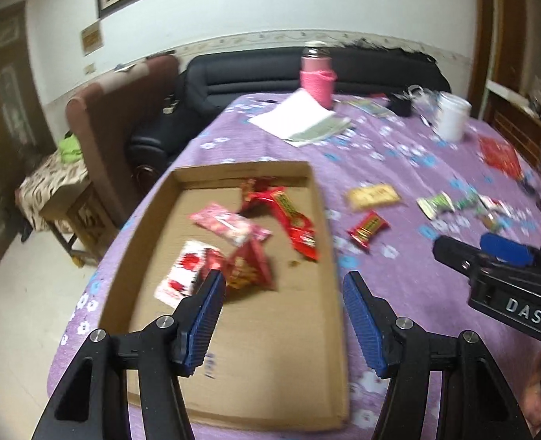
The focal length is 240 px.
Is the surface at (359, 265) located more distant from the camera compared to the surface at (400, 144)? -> Nope
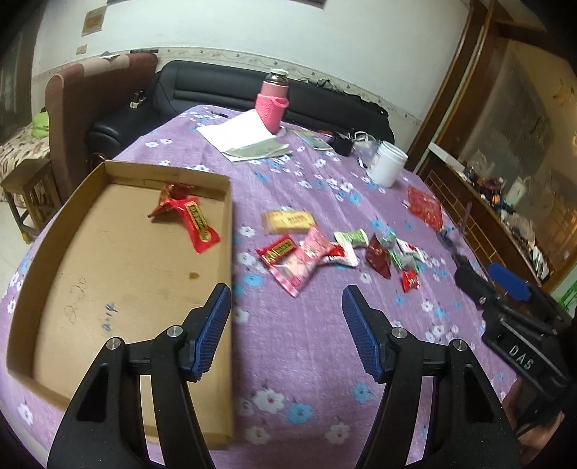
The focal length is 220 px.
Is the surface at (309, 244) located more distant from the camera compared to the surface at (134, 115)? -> Nope
